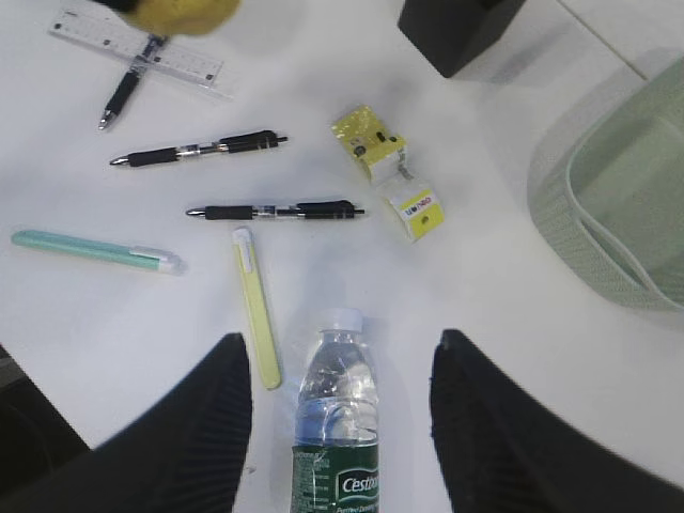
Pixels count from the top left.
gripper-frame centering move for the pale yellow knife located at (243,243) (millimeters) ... left 72, then down 107
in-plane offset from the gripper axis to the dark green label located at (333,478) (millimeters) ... left 1, then down 214
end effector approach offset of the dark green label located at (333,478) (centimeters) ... 14.9
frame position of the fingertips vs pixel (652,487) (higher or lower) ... higher
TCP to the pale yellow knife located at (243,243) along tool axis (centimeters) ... 28.5
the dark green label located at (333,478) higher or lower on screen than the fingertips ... lower
